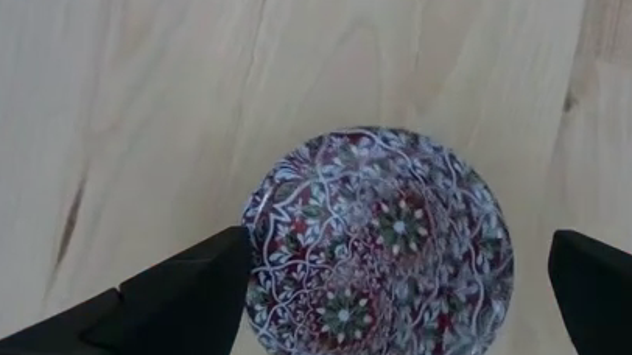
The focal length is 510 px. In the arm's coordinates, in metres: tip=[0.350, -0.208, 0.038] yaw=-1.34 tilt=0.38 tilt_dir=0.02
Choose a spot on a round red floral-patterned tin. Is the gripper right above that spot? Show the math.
Round red floral-patterned tin: pixel (380, 290)
Going straight down, the gripper lands at: (398, 250)
Error right in the picture ≈ -0.006 m
Error up in the picture ≈ -0.007 m
Picture right, in the arm's axes = (cos(yaw), sin(yaw)) = (cos(-1.34), sin(-1.34)) = (0.229, -0.973)
Picture up, in the arm's axes = (-sin(yaw), cos(yaw)) = (0.973, 0.229)
Move = error right · picture right + error up · picture up = -0.006 · (0.229, -0.973) + (-0.007) · (0.973, 0.229) = (-0.008, 0.004) m
Target = tip + move = (0.350, -0.208) + (-0.008, 0.004) = (0.342, -0.204) m
Distance to move = √((-0.008)² + 0.004²) = 0.009 m
Lined up (within 0.02 m)? 0.009 < 0.02, so yes
